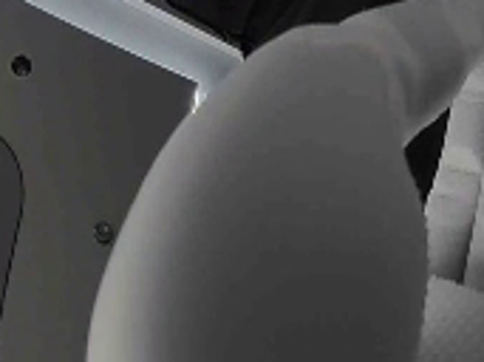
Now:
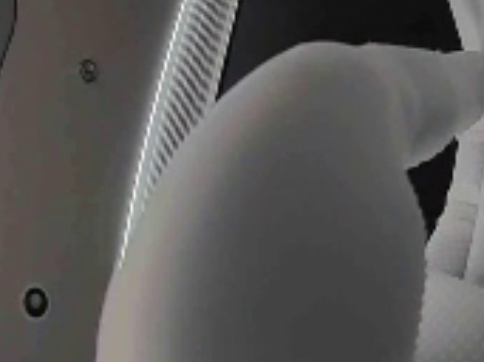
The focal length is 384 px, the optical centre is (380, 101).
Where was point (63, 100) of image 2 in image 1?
[82, 267]
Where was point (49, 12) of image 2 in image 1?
[56, 183]
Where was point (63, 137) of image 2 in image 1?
[87, 305]
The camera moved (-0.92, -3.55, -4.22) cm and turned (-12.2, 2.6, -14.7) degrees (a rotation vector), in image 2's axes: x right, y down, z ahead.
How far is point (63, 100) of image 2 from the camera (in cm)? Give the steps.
Same point in image 1: (82, 267)
Lens distortion: too large to triangulate
Depth by eye ~ 97.3 cm
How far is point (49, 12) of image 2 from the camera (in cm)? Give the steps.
Same point in image 1: (56, 183)
Lens distortion: too large to triangulate
Depth by eye ~ 93.4 cm
